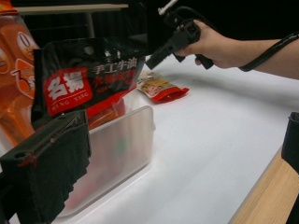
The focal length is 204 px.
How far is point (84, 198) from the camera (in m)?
0.198
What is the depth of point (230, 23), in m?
1.213
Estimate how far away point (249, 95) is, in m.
0.442
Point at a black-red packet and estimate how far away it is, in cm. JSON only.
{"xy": [85, 79], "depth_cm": 17.3}
